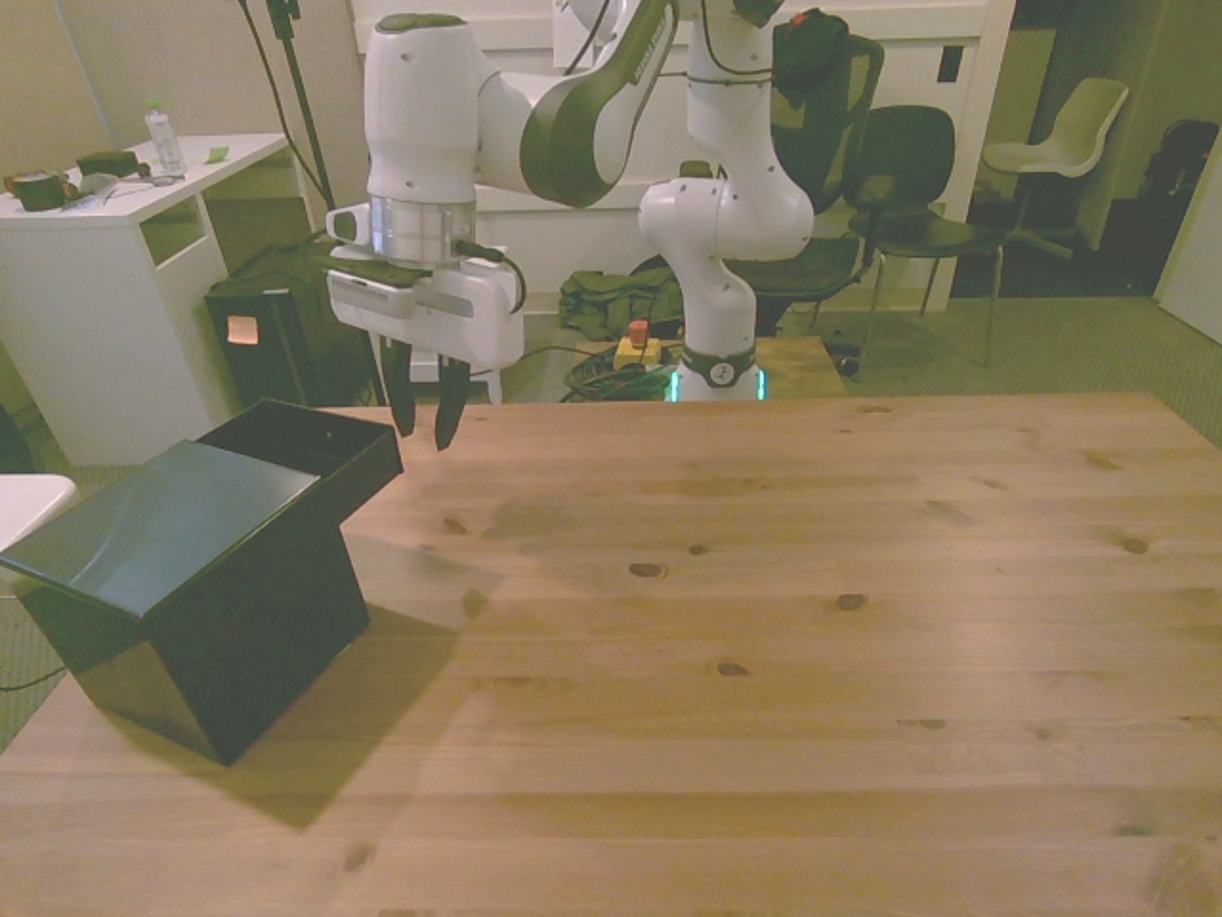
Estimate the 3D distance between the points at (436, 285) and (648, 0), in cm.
30.7
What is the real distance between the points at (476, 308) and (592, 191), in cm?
13.5
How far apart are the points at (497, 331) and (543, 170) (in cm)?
13.2
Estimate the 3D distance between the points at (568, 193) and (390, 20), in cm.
17.4
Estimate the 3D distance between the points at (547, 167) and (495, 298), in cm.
11.1
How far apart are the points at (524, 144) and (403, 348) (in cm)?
21.1
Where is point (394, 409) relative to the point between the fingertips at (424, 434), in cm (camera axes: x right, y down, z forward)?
-2.7, -2.3, -0.7
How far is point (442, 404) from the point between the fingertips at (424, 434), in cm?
5.4
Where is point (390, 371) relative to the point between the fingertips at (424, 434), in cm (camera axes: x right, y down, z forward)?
-2.6, -5.7, -2.1
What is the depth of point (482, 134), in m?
0.611
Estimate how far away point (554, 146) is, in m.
0.577
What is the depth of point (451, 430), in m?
0.681
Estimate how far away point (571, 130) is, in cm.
57.4
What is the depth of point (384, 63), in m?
0.539
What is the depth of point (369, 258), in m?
0.629
